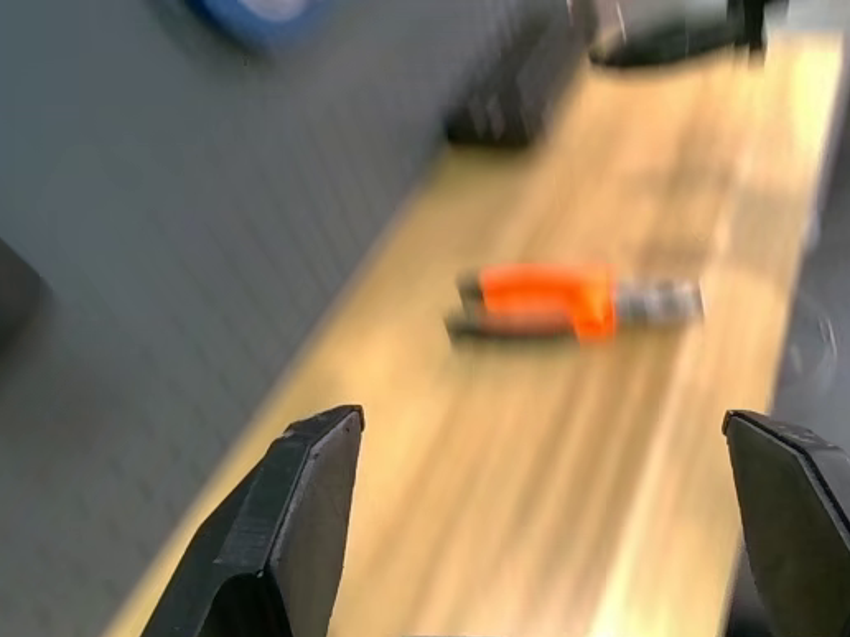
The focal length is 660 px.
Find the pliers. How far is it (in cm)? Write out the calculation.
Location: (513, 303)
Endpoints: (462, 302), (700, 302)
Size in the image = 700 − 462 = 238 px
Actual size ≈ 15.0 cm
Distance from the camera = focal length × actual size ÷ size in the image = 660 × 15.0 ÷ 238 = 41.6 cm
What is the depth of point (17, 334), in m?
0.164
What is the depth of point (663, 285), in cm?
39.2
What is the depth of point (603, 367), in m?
0.381
